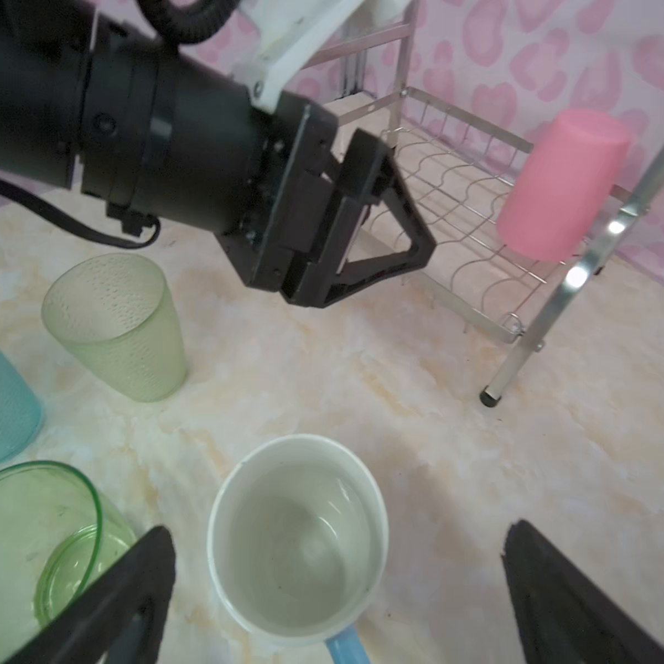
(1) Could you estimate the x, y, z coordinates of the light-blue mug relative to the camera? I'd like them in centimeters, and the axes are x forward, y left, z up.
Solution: 26.4, 2.8, -13.0
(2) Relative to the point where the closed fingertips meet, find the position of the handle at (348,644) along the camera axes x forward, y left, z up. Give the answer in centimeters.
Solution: 6.0, -0.6, -7.1
